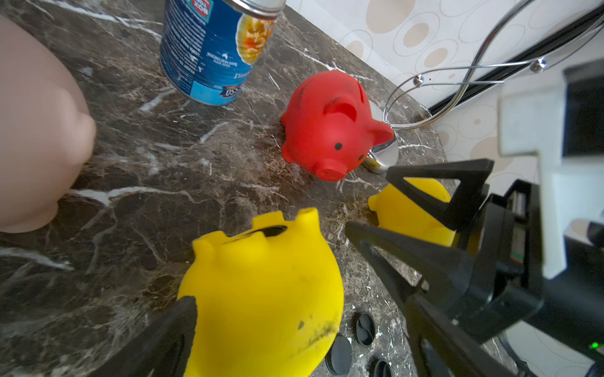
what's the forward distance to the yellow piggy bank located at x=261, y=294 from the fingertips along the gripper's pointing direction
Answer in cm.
1.6

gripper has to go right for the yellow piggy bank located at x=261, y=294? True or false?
False

